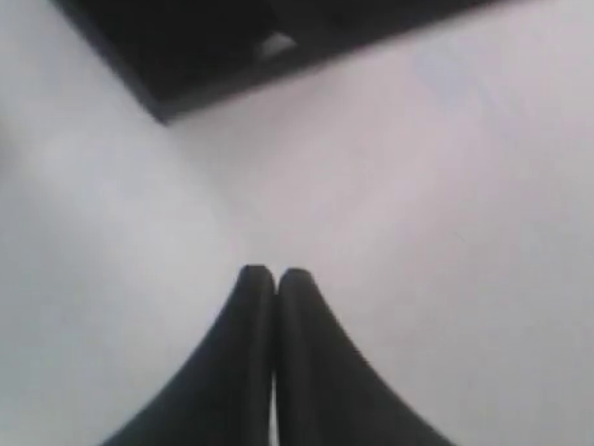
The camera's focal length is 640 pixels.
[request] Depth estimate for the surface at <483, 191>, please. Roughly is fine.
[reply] 44 cm.
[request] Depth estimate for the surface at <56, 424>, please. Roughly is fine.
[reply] 32 cm.
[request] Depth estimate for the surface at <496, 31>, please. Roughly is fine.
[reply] 45 cm.
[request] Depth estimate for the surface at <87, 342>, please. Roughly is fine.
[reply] 32 cm.
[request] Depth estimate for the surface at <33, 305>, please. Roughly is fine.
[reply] 31 cm.
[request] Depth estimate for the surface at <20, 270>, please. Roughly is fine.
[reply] 31 cm.
